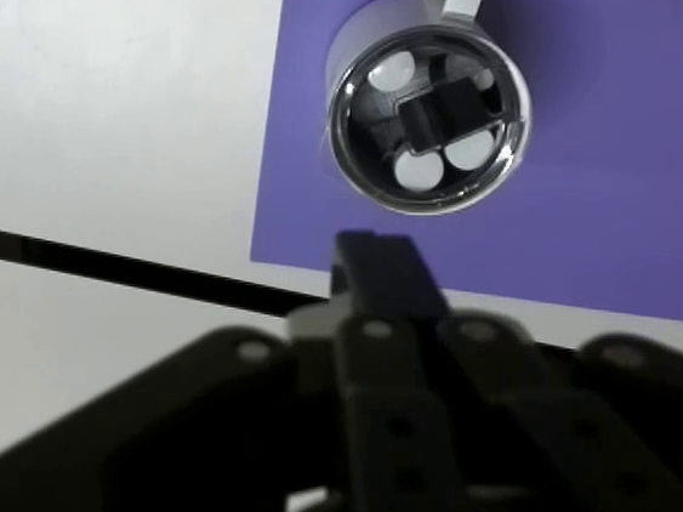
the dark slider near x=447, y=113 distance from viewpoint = 38.8 cm
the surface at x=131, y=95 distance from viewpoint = 47.9 cm
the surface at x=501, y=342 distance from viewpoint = 13.1 cm
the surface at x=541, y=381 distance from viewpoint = 11.8 cm
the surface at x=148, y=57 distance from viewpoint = 47.0 cm
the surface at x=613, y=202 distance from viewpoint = 51.2 cm
